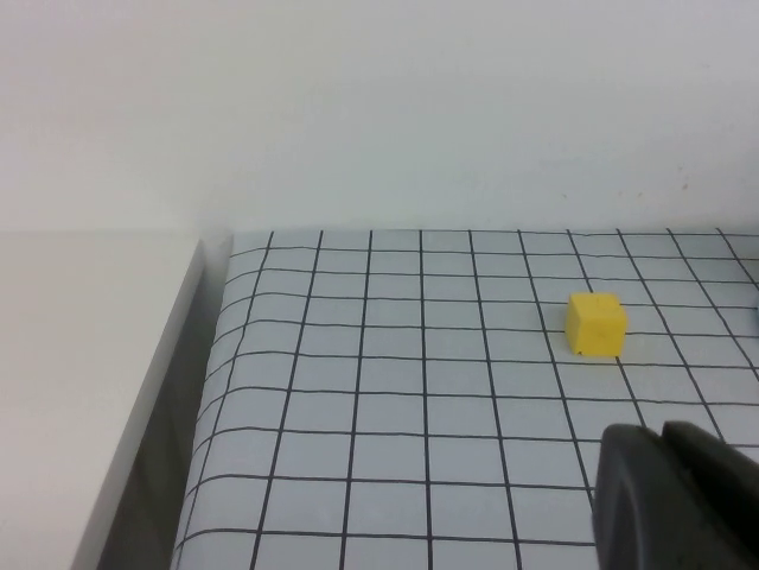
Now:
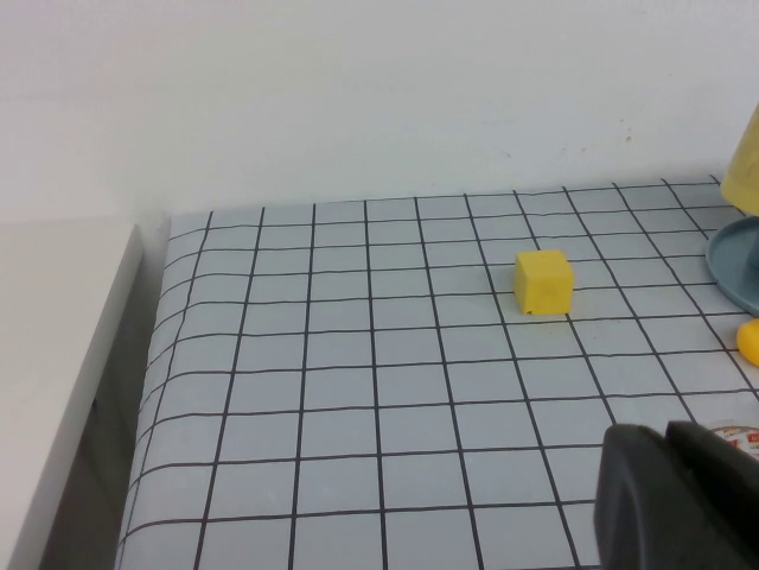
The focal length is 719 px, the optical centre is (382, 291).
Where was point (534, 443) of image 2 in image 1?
[581, 483]
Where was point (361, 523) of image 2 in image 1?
[408, 547]
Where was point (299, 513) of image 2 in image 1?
[349, 533]
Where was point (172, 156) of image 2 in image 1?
[240, 177]
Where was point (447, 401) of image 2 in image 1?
[496, 435]
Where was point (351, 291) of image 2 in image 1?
[405, 319]
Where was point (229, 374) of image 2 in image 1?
[285, 392]
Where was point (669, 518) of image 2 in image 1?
on the gripper
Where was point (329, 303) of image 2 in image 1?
[382, 329]
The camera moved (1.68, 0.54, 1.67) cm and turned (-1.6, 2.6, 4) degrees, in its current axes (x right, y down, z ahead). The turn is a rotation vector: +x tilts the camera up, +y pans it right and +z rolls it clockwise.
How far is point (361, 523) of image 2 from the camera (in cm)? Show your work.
In image 1: (408, 547)
Lens distortion: small
Corrected for the turn = (408, 547) rotated by (1.6, -2.6, -4) degrees = (392, 523)
Shift in x = 392 - 361 = 31 px
Pixels from centre = 392 - 382 = 10 px
Depth = (focal length * move right - pixels from centre * move ahead) / shift = (719 * 1.68 - 10 * 1.67) / 31 = (1207.92 - 16.7) / 31 = 1191.22 / 31 = 38.4 cm
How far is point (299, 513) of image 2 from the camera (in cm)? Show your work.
In image 1: (349, 533)
Lens distortion: small
Corrected for the turn = (349, 533) rotated by (1.6, -2.6, -4) degrees = (333, 514)
Shift in x = 333 - 299 = 34 px
Pixels from centre = 333 - 382 = -49 px
Depth = (focal length * move right - pixels from centre * move ahead) / shift = (719 * 1.68 - (-49) * 1.67) / 34 = (1207.92 - (-81.83)) / 34 = 1289.75 / 34 = 37.9 cm
